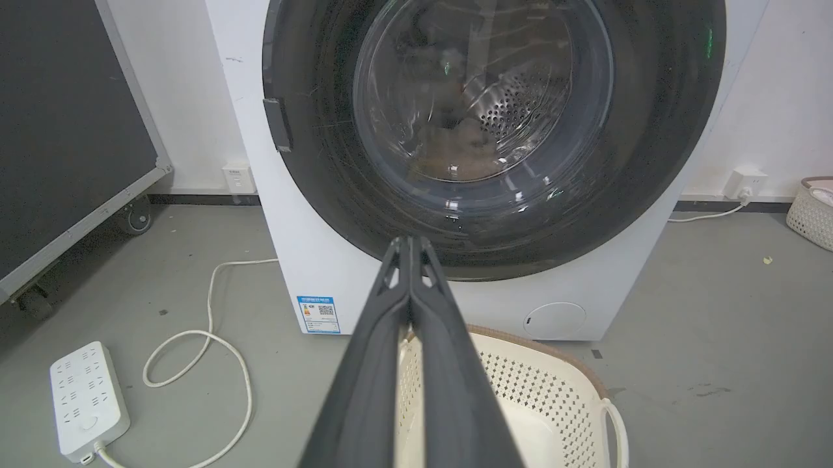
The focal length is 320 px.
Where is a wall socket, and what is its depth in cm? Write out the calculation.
Pixel: (747, 177)
Endpoints: (737, 199), (754, 166)
Size in pixels = √((754 − 737)² + (199 − 166)²) = 37 px
Actual size ≈ 12.0 cm
Distance = focal length × actual size ÷ size in pixels = 320 × 12.0 ÷ 37 = 103.8 cm
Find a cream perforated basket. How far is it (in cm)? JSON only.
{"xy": [550, 394], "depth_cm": 50.9}
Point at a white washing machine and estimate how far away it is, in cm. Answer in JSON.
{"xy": [481, 124], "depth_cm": 43.7}
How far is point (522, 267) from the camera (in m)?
0.463
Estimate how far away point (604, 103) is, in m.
0.383
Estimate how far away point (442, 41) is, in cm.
37.5
